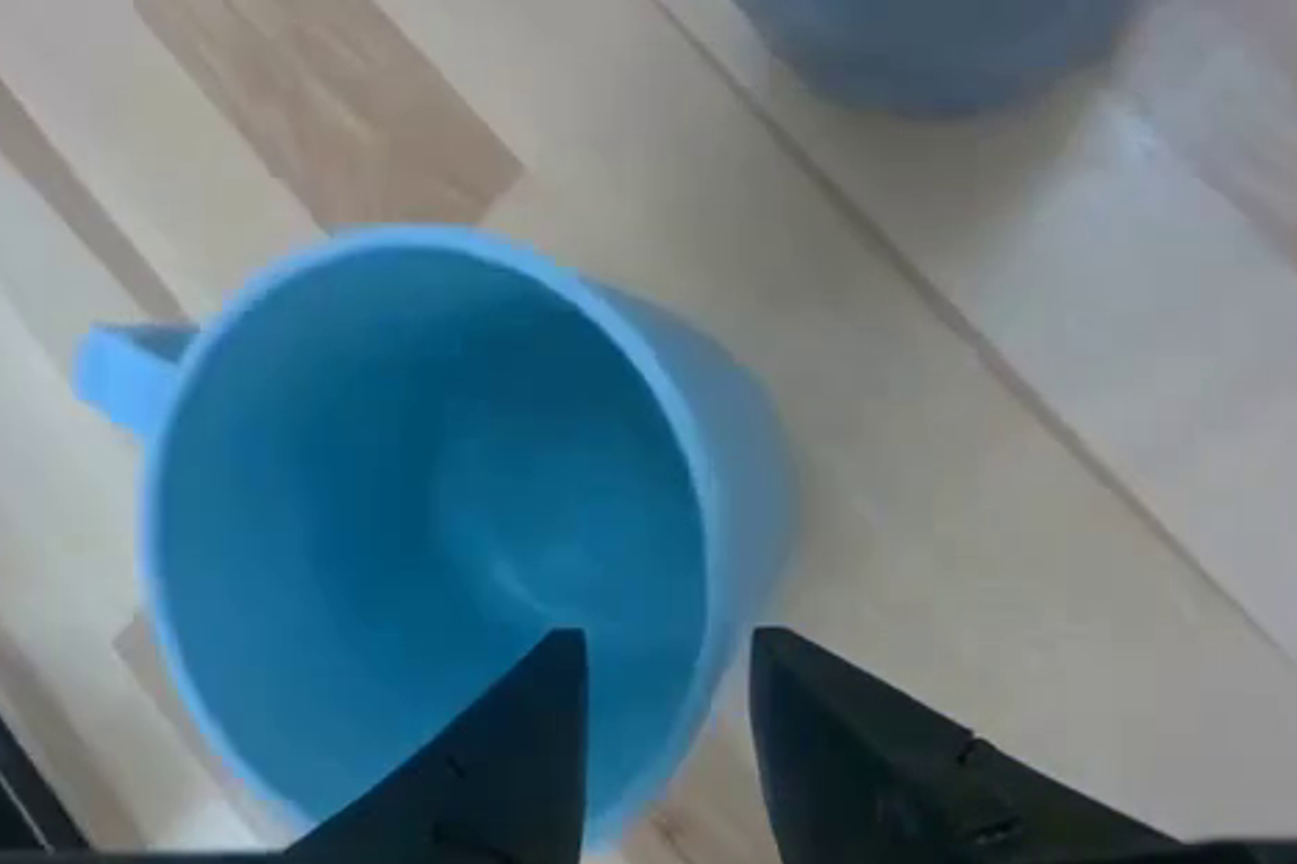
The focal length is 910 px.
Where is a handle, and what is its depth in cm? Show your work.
Location: (129, 356)
Edges: (111, 418), (140, 325)
Size in pixels = sqrt((140 - 111)^2 + (418 - 325)^2) = 97 px
Actual size: about 1.6 cm
Distance = focal length * actual size / size in pixels = 910 * 1.6 / 97 = 15.0 cm
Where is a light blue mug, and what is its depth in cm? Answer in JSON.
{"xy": [470, 459], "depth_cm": 19.9}
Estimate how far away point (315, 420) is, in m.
0.15
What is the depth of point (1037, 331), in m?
0.17
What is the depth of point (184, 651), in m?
0.13
